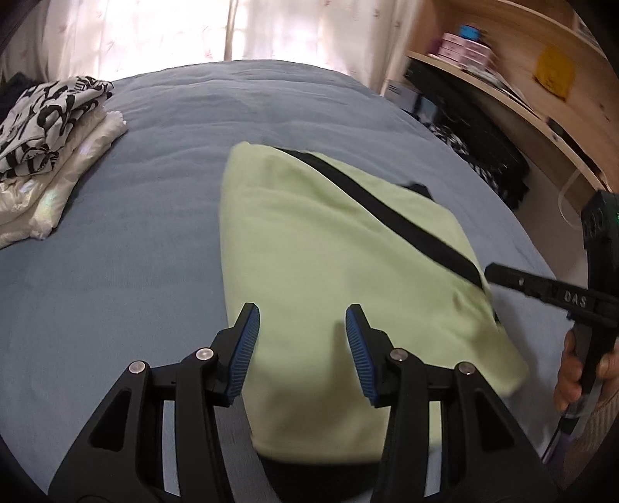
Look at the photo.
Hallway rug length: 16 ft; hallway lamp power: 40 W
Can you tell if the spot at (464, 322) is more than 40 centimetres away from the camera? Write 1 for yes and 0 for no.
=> 0
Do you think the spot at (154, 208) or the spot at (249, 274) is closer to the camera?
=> The spot at (249, 274), I think.
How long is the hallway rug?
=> 16 ft
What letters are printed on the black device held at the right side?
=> DAS
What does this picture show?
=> A pale green piece of fabric with black trim lies on a blue-grey bed, with black gripper fingers in front of it, a hand holding another black device at the right, and folded fabric at the left.
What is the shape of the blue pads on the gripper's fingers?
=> Narrow, slanted strips
